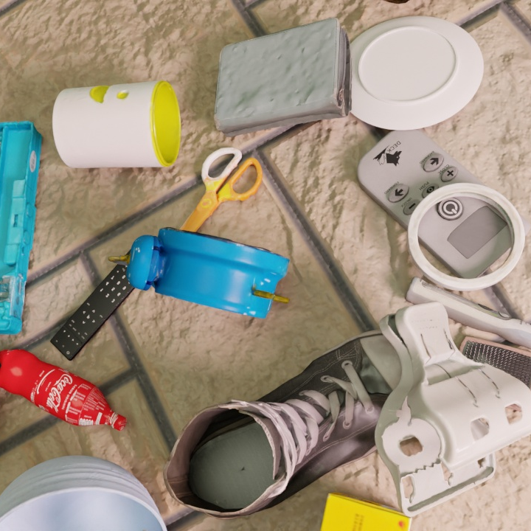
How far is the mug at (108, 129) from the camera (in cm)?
67.3
